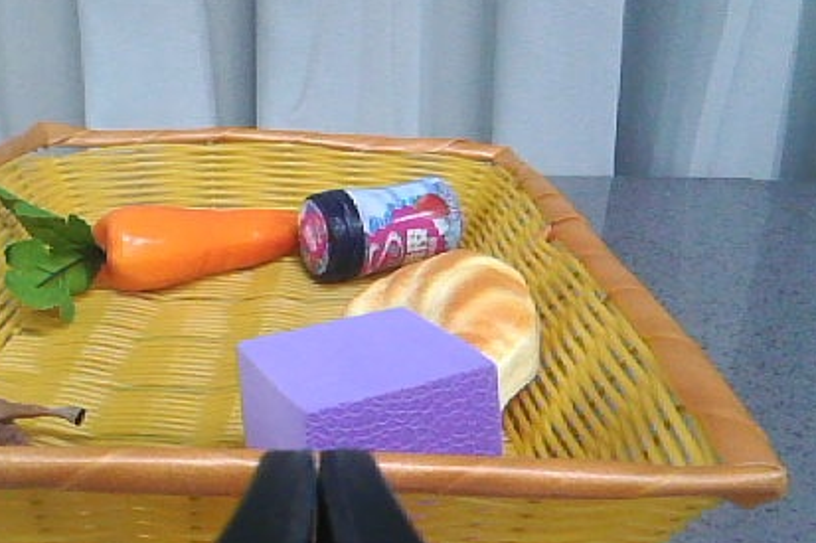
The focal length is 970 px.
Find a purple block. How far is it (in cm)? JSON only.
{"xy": [376, 382], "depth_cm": 26.0}
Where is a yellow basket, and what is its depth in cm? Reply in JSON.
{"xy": [78, 530], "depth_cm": 22.5}
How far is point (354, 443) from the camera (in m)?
0.251
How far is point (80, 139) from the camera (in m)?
0.561
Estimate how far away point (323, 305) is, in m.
0.476
